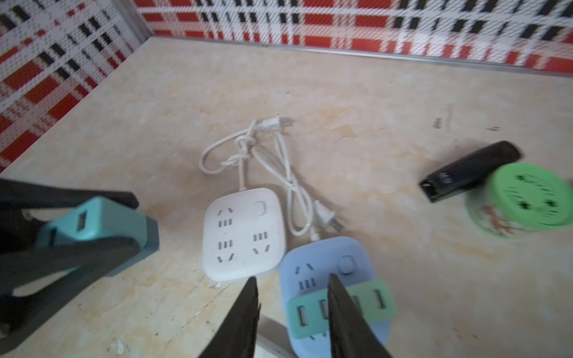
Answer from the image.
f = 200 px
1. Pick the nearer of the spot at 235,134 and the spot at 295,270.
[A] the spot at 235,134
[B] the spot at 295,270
B
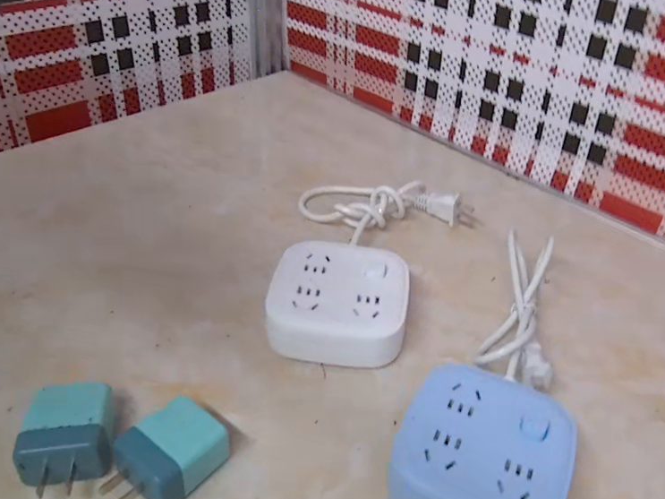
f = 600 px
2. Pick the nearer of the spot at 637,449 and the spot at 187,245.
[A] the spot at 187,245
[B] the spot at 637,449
B
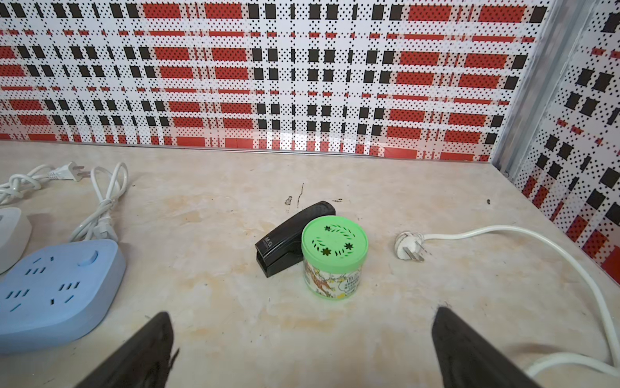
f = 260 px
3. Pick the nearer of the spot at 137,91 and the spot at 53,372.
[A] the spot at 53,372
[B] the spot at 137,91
A
